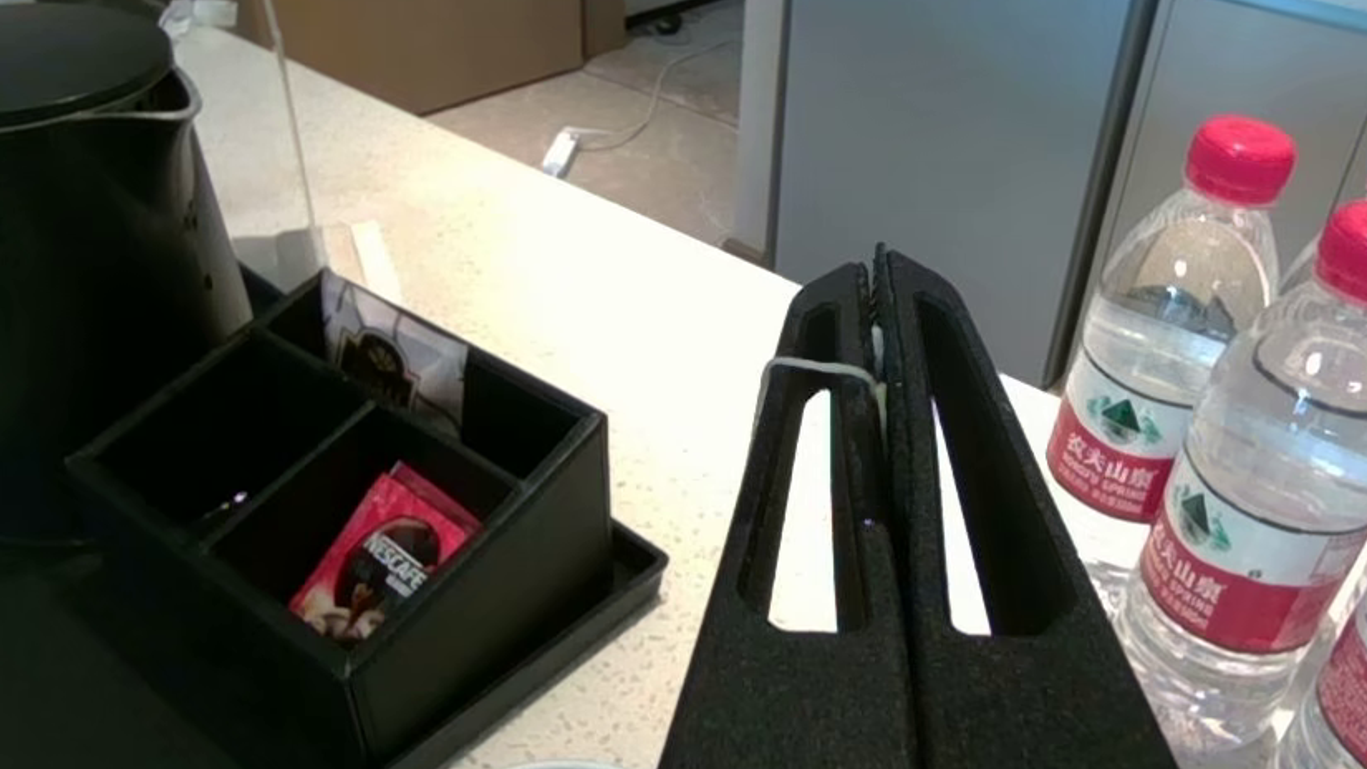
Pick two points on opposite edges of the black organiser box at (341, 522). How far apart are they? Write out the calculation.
Actual size: about 15.2 cm
Opposite edges: (189, 639), (533, 377)
Apparent size = sqrt((533 - 189)^2 + (639 - 377)^2) = 432 px
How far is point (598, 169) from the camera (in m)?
2.579
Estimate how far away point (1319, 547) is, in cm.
32.1
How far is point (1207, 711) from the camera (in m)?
0.369
